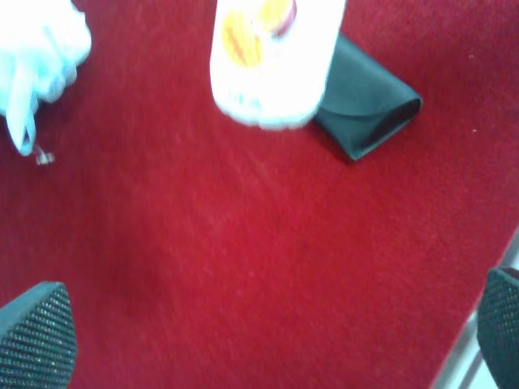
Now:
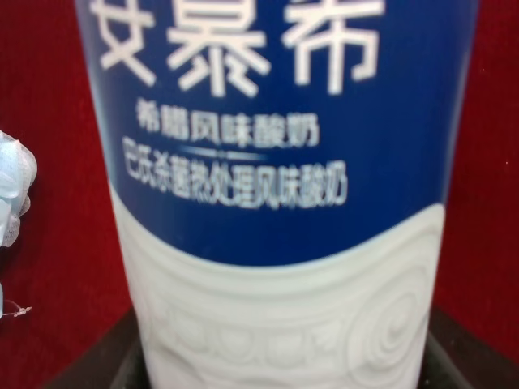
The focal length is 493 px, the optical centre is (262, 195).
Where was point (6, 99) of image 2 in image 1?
out of view
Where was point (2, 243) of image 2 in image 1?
[46, 97]
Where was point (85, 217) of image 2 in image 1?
[118, 100]
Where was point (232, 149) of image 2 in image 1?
out of view
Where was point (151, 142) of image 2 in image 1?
out of view
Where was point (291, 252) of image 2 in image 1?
out of view
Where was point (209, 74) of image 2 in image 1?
out of view
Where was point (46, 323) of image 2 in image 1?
[62, 176]
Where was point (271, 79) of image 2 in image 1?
out of view
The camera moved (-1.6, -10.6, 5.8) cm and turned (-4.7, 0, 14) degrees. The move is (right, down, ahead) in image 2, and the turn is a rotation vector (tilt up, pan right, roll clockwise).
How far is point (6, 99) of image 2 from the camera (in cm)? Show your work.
Match in image 1: out of view, so can't triangulate
Estimated depth ≈ 41.7 cm
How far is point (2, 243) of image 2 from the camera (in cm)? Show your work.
Match in image 1: (46, 97)
Lens distortion: small
With the camera's turn undone = (46, 97) rotated by (4.7, 0, -14) degrees = (20, 111)
Disparity in y = 111 - 243 = -132 px
Pixels from centre = 111 - 195 = -84 px
Depth = (focal length · move down - pixels from centre · move ahead) / disparity = (493 · (-10.6) - (-84) · 5.8) / (-132) = (-5225.8 - (-487.2)) / (-132) = -4738.6 / (-132) = 35.9 cm
